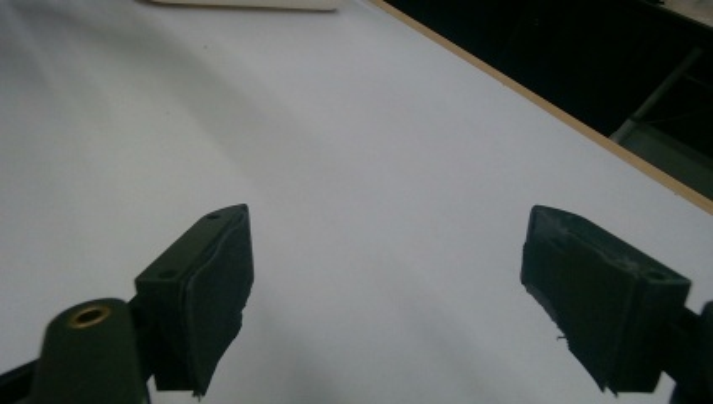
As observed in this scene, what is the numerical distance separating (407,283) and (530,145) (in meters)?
0.218

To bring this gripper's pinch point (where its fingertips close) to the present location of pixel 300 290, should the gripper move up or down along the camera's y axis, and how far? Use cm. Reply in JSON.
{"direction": "down", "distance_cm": 3.2}

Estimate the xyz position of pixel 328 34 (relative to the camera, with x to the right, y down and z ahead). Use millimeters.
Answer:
(-29, -177, 386)

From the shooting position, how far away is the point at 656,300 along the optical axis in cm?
6.1

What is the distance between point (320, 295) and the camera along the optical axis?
0.530 ft

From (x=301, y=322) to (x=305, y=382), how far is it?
0.024 metres

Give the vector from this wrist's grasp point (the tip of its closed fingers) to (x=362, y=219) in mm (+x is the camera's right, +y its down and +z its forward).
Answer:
(-5, 3, 91)

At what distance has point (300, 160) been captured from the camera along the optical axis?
22.4cm

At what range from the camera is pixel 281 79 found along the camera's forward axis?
0.955ft

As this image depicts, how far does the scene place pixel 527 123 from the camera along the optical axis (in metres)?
0.363

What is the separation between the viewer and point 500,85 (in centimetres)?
42.1

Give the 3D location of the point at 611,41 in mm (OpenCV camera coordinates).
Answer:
(930, -584, 1320)

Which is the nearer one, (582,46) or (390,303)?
(390,303)

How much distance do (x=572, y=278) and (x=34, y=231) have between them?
0.189m

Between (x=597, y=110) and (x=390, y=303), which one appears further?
(x=597, y=110)

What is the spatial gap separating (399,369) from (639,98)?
1665 millimetres

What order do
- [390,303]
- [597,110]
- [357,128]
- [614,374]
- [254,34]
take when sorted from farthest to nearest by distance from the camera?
[597,110] → [254,34] → [357,128] → [390,303] → [614,374]

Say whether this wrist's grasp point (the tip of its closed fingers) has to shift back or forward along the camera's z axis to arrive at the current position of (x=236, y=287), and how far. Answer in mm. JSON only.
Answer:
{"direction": "back", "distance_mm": 30}

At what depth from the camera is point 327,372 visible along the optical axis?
0.455 feet

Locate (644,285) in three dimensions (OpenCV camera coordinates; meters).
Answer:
(0.049, 0.014, 0.061)

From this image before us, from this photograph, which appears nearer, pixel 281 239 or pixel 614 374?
pixel 614 374

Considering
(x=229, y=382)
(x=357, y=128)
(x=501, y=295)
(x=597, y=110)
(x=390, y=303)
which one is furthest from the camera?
(x=597, y=110)

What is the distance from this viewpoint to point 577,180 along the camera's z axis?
305 millimetres

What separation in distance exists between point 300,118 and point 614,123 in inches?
63.69

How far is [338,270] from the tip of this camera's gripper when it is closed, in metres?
0.069

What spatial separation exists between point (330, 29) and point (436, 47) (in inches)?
5.51

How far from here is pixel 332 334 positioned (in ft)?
0.493
